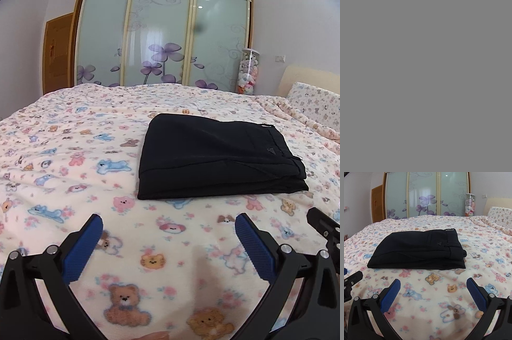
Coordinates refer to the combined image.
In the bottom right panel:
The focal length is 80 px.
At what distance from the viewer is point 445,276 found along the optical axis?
185 mm

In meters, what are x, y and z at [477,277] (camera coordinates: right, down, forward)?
(0.118, 0.051, 0.160)

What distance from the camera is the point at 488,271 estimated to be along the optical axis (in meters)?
0.164

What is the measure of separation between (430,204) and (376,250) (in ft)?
6.870

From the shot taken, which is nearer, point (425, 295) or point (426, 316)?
point (426, 316)

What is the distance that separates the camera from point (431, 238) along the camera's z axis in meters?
0.292

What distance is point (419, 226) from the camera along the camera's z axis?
0.607 metres

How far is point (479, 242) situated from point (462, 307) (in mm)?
355

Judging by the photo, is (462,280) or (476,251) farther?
(476,251)

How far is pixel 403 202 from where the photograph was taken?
1808 mm

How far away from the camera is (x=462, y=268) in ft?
0.638

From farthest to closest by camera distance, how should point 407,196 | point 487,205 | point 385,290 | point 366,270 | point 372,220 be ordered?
1. point 372,220
2. point 407,196
3. point 487,205
4. point 366,270
5. point 385,290

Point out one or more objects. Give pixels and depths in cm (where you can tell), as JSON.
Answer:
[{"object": "sliding wardrobe", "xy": [426, 193], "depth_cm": 166.4}, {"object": "matching pillow", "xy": [507, 217]}]

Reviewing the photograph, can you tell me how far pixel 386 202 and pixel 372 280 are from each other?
2590 millimetres

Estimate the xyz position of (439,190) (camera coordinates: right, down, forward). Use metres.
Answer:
(0.259, -1.767, 1.576)

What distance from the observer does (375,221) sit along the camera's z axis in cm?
260.5

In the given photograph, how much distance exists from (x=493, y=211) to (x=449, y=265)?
1.174 m

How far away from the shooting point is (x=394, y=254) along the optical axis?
0.698 feet
